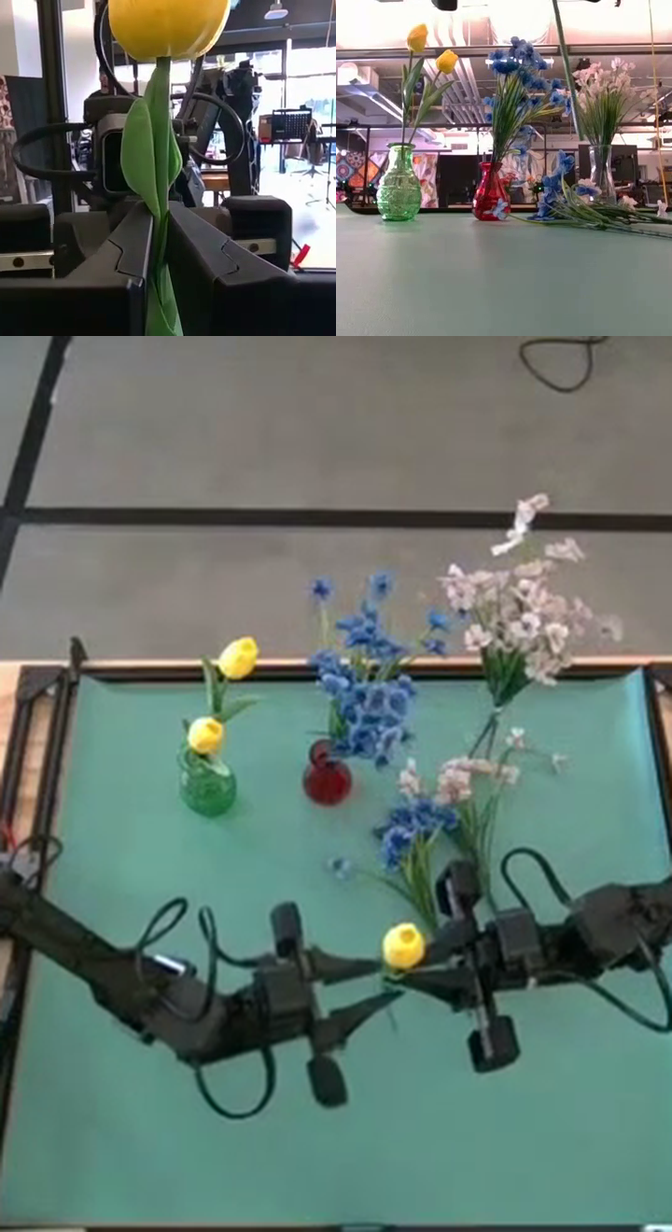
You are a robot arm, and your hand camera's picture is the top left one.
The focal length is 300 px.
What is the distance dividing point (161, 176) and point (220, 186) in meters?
1.527

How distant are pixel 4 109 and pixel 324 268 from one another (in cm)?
383.9

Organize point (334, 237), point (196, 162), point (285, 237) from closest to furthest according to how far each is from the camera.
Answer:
point (285, 237), point (196, 162), point (334, 237)

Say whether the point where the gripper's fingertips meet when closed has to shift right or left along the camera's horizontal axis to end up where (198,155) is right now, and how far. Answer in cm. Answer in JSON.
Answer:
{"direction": "right", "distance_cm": 3.5}

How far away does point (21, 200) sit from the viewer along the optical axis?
2.323 m

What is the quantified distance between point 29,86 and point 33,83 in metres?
0.058

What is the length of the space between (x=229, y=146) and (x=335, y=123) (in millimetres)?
4392

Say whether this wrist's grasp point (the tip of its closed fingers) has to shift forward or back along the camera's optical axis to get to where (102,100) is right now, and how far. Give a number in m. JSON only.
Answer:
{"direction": "forward", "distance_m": 0.138}

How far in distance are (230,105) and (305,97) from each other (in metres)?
4.320

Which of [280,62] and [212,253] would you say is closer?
[212,253]

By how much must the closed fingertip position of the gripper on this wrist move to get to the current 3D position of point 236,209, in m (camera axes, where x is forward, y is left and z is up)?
(0.076, -0.042, -0.007)

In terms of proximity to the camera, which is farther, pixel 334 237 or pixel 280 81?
pixel 280 81

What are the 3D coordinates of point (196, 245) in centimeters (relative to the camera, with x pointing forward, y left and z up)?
(7.4, -0.7, -1.8)

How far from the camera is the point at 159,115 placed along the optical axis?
10.4cm

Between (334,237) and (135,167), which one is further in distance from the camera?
(334,237)

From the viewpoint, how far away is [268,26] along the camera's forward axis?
13.905ft

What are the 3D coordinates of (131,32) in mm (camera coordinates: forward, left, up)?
(100, 12, 45)

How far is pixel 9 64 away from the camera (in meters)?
3.381

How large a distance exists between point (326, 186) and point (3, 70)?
421.4 centimetres

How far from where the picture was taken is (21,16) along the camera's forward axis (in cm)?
342.7

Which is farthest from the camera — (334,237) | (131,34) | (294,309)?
(334,237)

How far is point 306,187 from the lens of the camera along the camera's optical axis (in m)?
3.975

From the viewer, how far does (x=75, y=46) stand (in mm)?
3742

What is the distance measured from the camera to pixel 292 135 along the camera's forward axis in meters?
3.914

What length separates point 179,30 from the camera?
0.326ft

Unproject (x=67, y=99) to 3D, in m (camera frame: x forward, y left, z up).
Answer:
(0.565, 0.195, 0.132)

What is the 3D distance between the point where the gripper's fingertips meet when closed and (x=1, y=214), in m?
0.103
